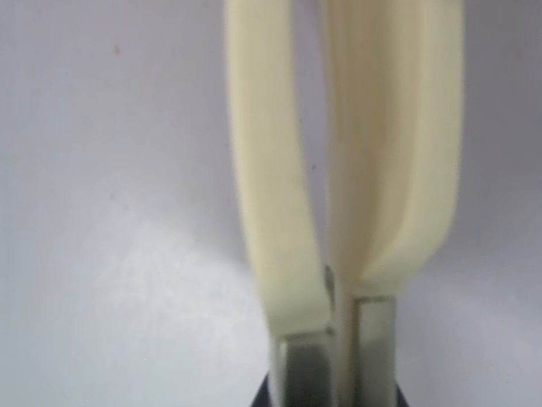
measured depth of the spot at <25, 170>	10.7 cm
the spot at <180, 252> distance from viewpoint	11.3 cm
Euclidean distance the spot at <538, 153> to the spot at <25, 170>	13.4 cm
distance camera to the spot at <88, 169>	10.6 cm
